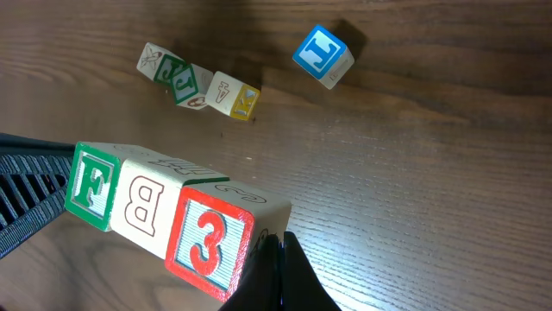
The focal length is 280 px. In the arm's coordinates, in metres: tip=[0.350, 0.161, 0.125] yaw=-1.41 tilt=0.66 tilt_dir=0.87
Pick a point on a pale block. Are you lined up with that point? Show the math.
Pale block: at (230, 212)
Spot straight below the gripper: (352, 208)
Error right in the image ≈ -0.006 m
Error up in the image ≈ 0.016 m
Image right, in the arm's axes = (cos(yaw), sin(yaw)) = (cos(-1.41), sin(-1.41)) = (0.160, -0.987)
Image up, in the arm's axes = (-sin(yaw), cos(yaw)) = (0.987, 0.160)
Move = error right × image right + error up × image up = -0.006 × (0.160, -0.987) + 0.016 × (0.987, 0.160) = (0.015, 0.008) m
Goal = tip + move = (0.350, 0.161) + (0.015, 0.008) = (0.365, 0.169) m
Length of the move = √(0.015² + 0.008²) = 0.017 m
Lined up (within 0.02 m)? 0.017 < 0.02, so yes
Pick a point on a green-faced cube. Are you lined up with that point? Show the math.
Green-faced cube: at (191, 81)
Spot straight below the gripper: (352, 208)
Error right in the image ≈ -0.134 m
Error up in the image ≈ 0.107 m
Image right, in the arm's axes = (cos(yaw), sin(yaw)) = (cos(-1.41), sin(-1.41)) = (0.160, -0.987)
Image up, in the arm's axes = (-sin(yaw), cos(yaw)) = (0.987, 0.160)
Move = error right × image right + error up × image up = -0.134 × (0.160, -0.987) + 0.107 × (0.987, 0.160) = (0.084, 0.149) m
Goal = tip + move = (0.350, 0.161) + (0.084, 0.149) = (0.434, 0.310) m
Length of the move = √(0.084² + 0.149²) = 0.171 m
Lined up (within 0.02 m)? 0.171 ≥ 0.02, so no
